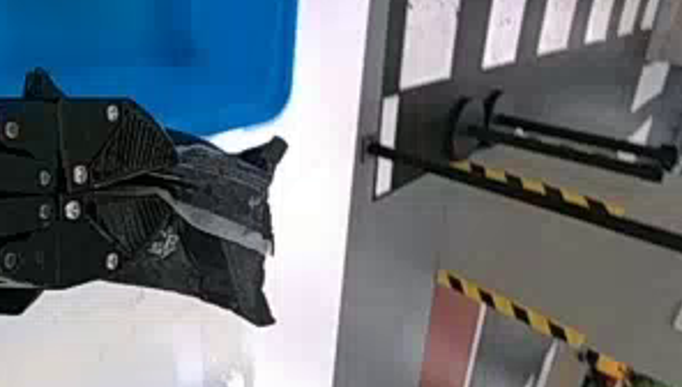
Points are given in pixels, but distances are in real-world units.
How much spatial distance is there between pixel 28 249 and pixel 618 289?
2479 millimetres

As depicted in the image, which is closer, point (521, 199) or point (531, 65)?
point (521, 199)

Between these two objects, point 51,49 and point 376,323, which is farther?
point 376,323

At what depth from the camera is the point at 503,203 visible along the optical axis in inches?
96.75

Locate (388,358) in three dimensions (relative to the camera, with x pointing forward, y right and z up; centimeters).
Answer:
(270.2, 25.5, -89.4)

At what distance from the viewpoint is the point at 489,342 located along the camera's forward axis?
4065mm

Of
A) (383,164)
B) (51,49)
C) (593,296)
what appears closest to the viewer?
(51,49)

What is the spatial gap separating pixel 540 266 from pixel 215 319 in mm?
2237

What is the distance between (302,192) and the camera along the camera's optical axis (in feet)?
1.655

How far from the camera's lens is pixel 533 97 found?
323.3 cm

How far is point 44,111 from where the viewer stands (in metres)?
0.140

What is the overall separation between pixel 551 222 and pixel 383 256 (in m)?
0.797

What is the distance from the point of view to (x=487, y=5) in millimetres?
2337

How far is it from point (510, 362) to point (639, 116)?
376.1cm

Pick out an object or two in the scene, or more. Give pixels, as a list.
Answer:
- packet (226,219)

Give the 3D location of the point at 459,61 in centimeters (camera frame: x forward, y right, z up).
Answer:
(229.5, 54.2, 60.8)

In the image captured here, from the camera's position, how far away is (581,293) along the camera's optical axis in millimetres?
2316

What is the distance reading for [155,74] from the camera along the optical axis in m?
0.329
